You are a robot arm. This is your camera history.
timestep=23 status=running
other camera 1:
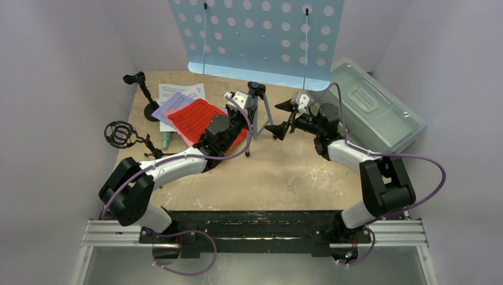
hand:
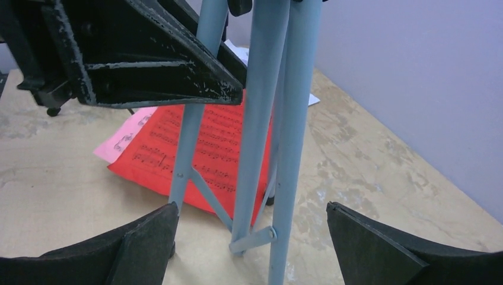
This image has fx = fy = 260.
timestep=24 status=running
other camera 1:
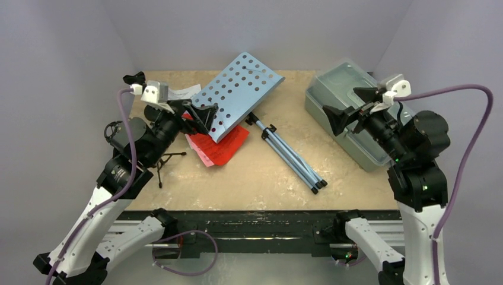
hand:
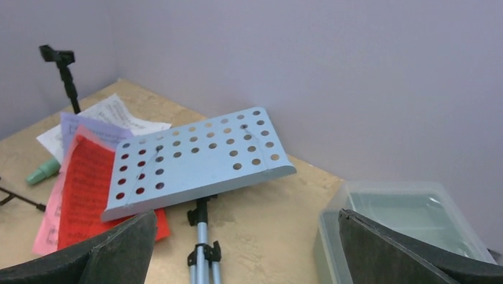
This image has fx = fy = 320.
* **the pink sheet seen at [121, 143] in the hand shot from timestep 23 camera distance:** 373 mm
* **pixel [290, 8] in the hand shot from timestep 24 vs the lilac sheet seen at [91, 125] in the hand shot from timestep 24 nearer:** pixel [290, 8] in the hand shot from timestep 24
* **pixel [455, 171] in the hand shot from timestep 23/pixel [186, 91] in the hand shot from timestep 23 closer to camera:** pixel [186, 91] in the hand shot from timestep 23
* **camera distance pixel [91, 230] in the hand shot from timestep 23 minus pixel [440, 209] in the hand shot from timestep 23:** -79 mm
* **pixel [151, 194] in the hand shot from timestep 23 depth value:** 372 mm
